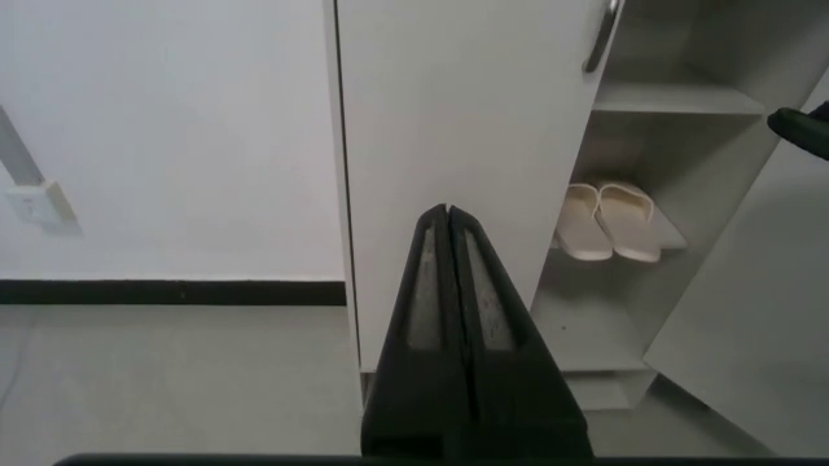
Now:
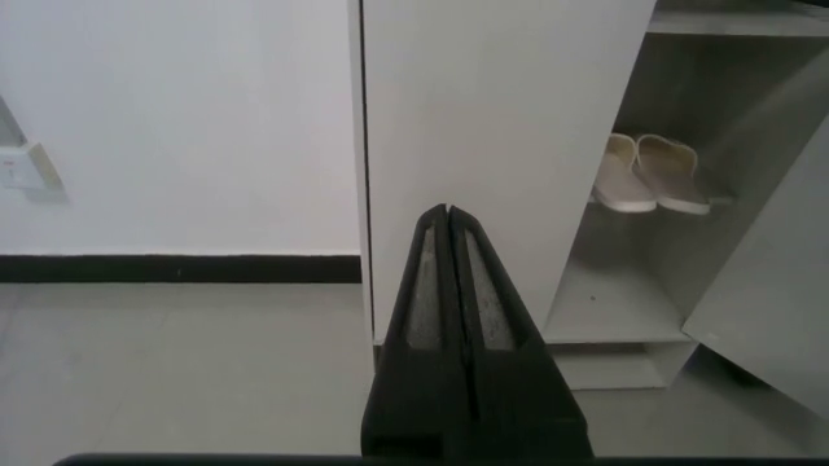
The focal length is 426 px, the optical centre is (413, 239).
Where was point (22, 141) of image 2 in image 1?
[40, 180]
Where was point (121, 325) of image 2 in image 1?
[128, 346]
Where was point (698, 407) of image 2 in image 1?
[660, 427]
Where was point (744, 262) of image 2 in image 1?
[690, 304]
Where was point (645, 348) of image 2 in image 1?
[614, 374]
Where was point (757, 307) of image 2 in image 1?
[703, 343]
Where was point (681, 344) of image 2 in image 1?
[643, 372]
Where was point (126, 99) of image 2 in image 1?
[135, 144]
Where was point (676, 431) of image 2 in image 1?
[639, 450]
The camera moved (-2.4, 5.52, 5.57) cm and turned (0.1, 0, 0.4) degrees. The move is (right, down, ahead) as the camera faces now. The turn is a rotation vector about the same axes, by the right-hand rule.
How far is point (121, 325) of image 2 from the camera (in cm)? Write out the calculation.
In image 1: (128, 346)
Lens distortion: small
Without the rotation = (128, 346) rotated by (-0.1, 0, -0.4) degrees = (129, 349)
Shift in y = 349 - 325 = 24 px
Pixels from centre = 349 - 239 = 110 px
Depth = (focal length * move down - pixels from centre * move ahead) / shift = (426 * 5.52 - 110 * 5.57) / 24 = (2351.52 - 612.7) / 24 = 1738.82 / 24 = 72.5 cm
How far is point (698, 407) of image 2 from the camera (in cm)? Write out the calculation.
In image 1: (660, 427)
Lens distortion: small
Without the rotation = (660, 427) rotated by (-0.1, 0, -0.4) degrees = (661, 426)
Shift in x = 661 - 698 = -37 px
Pixels from centre = 661 - 413 = 248 px
Depth = (focal length * move right - pixels from centre * move ahead) / shift = (426 * (-2.4) - 248 * 5.57) / (-37) = (-1022.4 - 1381.36) / (-37) = -2403.76 / (-37) = 65.0 cm
